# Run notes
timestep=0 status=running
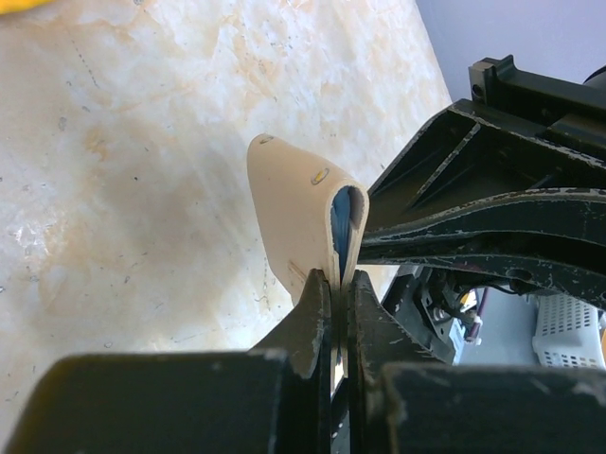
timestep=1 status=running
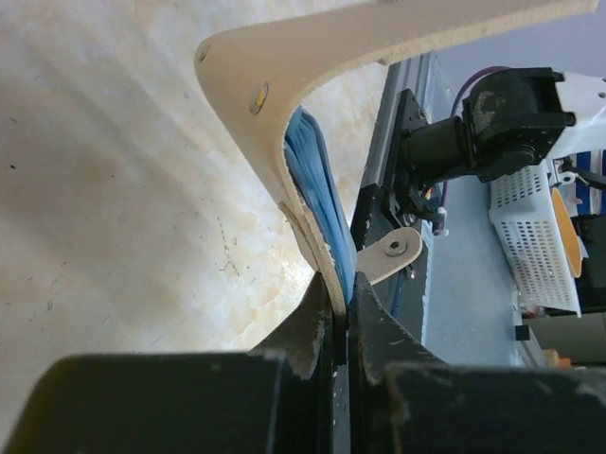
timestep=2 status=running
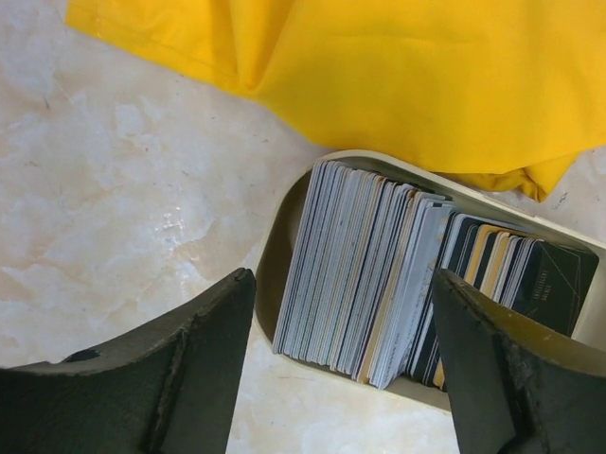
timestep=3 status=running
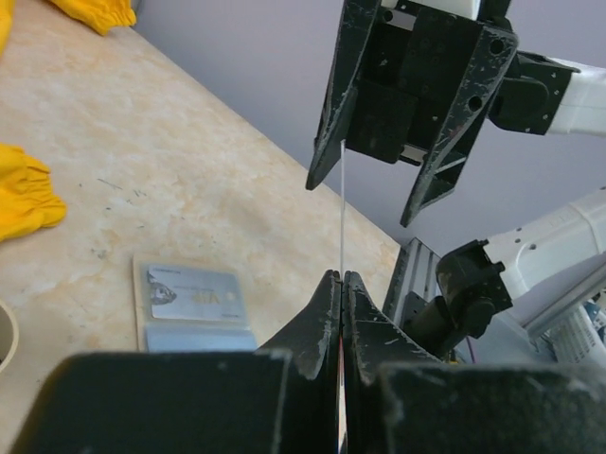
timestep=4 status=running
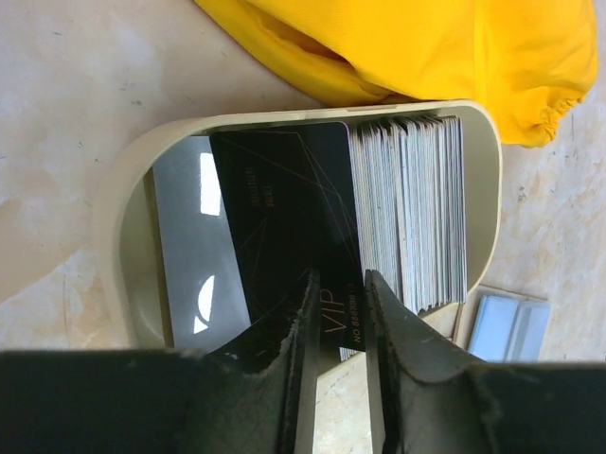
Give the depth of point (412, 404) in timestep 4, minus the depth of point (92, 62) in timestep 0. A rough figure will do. -0.13 m
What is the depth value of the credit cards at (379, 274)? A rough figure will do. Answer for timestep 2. 0.17 m
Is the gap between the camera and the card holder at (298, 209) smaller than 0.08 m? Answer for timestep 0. nope
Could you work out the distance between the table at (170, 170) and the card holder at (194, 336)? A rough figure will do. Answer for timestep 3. 0.24 m
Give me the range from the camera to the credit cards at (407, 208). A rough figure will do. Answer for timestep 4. 0.16 m
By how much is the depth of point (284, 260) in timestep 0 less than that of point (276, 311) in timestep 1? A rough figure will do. 0.08 m
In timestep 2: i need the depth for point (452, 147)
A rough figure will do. 0.16 m
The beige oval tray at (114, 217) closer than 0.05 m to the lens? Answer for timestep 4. nope
